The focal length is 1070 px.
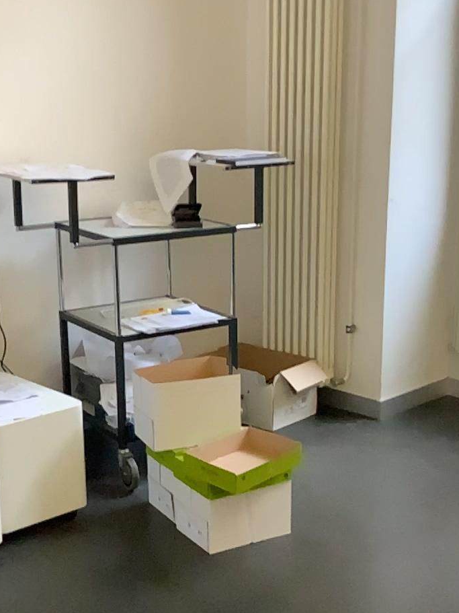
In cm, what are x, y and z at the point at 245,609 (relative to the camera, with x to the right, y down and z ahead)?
(5, 84, 293)

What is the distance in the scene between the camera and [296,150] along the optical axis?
4623mm

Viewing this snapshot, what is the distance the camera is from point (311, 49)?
446cm

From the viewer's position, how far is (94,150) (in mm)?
4295

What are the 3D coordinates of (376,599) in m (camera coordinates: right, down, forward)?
(0.41, 0.82, 2.99)

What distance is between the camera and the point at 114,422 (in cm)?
414

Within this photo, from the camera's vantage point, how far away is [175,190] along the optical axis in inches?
160

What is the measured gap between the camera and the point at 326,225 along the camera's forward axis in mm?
4516

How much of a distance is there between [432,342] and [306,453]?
3.18 ft

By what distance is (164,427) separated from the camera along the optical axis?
3422 mm

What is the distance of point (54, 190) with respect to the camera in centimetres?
418

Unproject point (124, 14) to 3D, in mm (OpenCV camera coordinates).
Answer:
(-417, -1154, 4289)

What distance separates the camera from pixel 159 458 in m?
3.45
